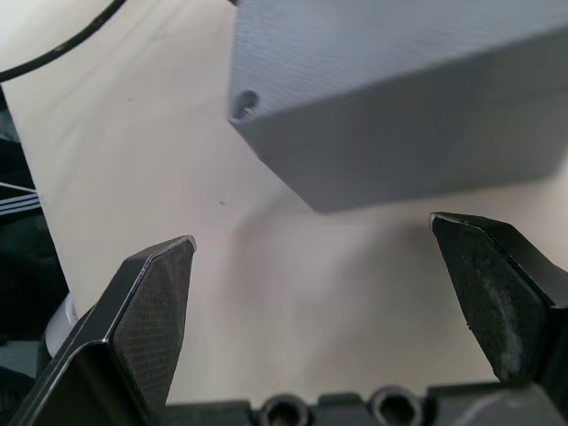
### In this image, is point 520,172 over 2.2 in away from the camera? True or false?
True.

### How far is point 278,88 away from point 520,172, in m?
Roughly 0.072 m.

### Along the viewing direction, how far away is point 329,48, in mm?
Roughly 80 mm.

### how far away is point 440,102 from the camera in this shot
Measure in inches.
Roughly 2.8 in.

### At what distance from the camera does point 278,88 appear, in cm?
Roughly 7.9 cm.

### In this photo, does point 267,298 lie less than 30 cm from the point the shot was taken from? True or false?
True.

